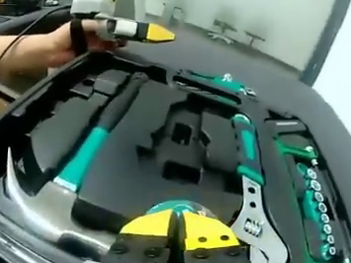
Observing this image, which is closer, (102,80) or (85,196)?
(85,196)

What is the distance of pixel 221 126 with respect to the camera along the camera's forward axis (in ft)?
0.747

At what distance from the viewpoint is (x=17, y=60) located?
0.297m

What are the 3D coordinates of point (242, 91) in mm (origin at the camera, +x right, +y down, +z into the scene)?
(120, -71, 357)

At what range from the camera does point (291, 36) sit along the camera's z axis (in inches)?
26.62

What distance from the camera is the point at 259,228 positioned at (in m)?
0.138

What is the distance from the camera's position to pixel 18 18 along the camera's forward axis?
1.457 feet

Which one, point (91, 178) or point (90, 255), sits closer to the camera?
point (90, 255)

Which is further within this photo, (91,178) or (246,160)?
(246,160)

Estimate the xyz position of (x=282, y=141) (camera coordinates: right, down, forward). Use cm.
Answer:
(13.8, 1.5, 24.6)

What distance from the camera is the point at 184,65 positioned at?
1.363 ft

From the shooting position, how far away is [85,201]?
0.396ft

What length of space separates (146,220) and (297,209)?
0.480 feet

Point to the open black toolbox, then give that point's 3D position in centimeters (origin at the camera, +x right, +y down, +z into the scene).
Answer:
(14, 118), at (-14.6, -0.9, 14.9)

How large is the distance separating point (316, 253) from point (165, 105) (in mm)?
215

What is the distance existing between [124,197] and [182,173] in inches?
2.51

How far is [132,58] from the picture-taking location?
30.7 cm

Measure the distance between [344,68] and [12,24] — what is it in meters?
1.082

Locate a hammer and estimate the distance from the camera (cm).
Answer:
(58, 177), 13.0 cm

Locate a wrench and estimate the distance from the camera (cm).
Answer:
[249, 197], 16.2 cm
